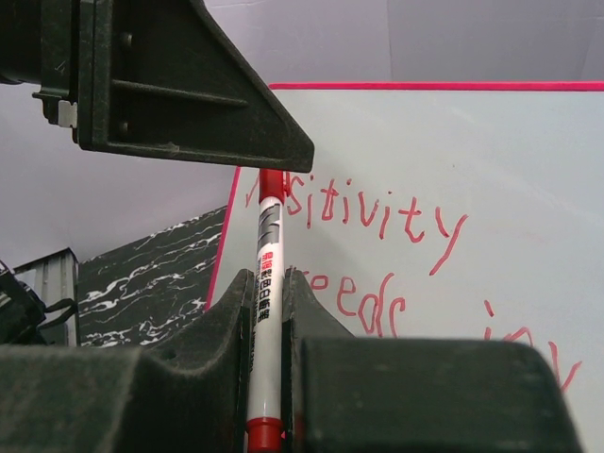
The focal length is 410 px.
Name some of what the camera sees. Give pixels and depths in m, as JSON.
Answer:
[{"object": "red-and-white marker", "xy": [270, 245], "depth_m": 0.153}, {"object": "whiteboard", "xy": [553, 189], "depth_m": 0.249}]

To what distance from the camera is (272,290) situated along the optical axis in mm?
134

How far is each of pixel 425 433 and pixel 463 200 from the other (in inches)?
10.56

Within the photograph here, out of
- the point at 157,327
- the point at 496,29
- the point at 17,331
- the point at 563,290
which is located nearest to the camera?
the point at 563,290

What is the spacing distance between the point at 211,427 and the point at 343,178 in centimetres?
28.5

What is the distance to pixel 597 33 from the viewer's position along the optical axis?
53.5cm

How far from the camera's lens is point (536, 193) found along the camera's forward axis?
0.253m

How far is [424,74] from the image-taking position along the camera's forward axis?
82.3 centimetres

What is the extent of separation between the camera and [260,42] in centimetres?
74.8

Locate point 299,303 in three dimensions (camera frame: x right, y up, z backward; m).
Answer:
(-0.001, -0.020, -0.105)

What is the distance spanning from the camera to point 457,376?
3.3cm

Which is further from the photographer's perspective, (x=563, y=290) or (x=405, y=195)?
(x=405, y=195)

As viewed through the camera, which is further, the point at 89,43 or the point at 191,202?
the point at 191,202

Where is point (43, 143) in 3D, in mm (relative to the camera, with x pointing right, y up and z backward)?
(-417, 133, -649)

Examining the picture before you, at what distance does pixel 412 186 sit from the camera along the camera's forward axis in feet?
0.978

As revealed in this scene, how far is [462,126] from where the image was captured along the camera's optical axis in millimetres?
283

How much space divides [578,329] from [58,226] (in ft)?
2.481

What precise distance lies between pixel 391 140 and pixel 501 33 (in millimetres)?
483
